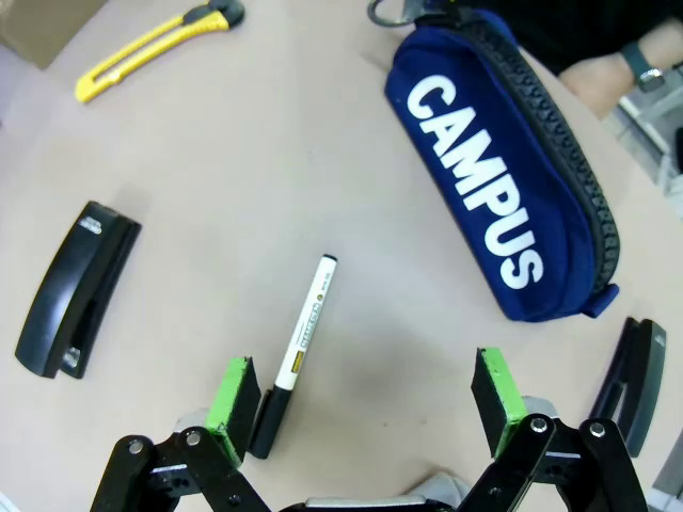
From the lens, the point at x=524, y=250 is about 22.9 cm away.
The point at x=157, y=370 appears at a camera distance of 23.1 cm.
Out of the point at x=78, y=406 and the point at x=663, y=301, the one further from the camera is the point at x=663, y=301.
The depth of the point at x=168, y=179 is 24.4 cm.
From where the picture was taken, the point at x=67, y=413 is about 21.9 cm away.
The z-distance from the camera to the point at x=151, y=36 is 24.7 cm.
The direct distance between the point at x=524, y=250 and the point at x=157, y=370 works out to 25.1 cm.
